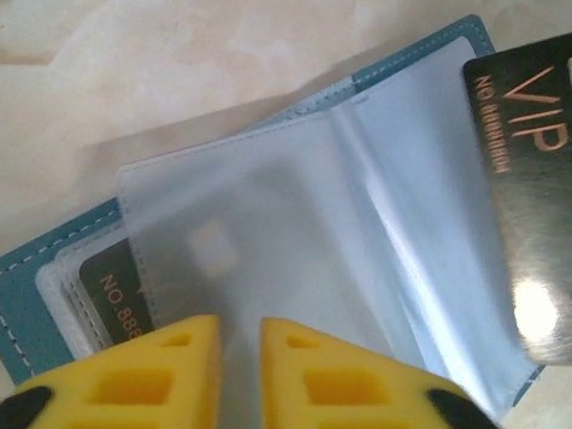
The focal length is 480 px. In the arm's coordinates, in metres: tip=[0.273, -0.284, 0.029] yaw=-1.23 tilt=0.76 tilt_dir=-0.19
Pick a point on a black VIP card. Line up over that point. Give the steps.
Black VIP card: at (560, 211)
Going straight down, the gripper lands at: (227, 336)
Gap right in the image ~ 0.079 m
Gap up in the image ~ 0.027 m
Image right, in the arm's axes = (cos(yaw), sin(yaw)) = (cos(-1.23), sin(-1.23)) = (0.334, -0.942)
Image up, in the arm's axes = (-sin(yaw), cos(yaw)) = (0.942, 0.334)
Move = gap right * image right + gap up * image up = 0.079 * (0.334, -0.942) + 0.027 * (0.942, 0.334) = (0.052, -0.065) m
Goal = tip + move = (0.273, -0.284) + (0.052, -0.065) = (0.325, -0.349) m
Length of the move = sqrt(0.052**2 + (-0.065)**2) = 0.083 m
Already lined up (within 0.02 m)? 0.083 >= 0.02, so no
